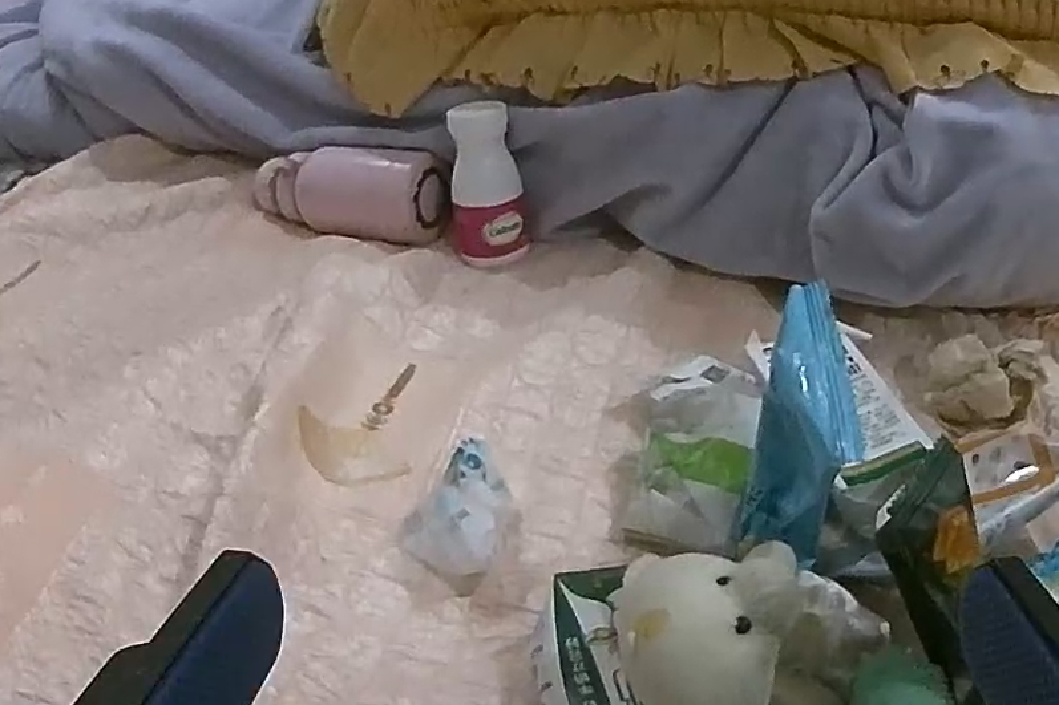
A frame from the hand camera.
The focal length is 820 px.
(1) quick one: does the small white bottle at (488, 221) move right or left to get to the blue pouch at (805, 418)?
Solution: right
(2) Would carrying the blue pouch to the small white bottle move it farther from the camera or closer to the camera?
Solution: farther
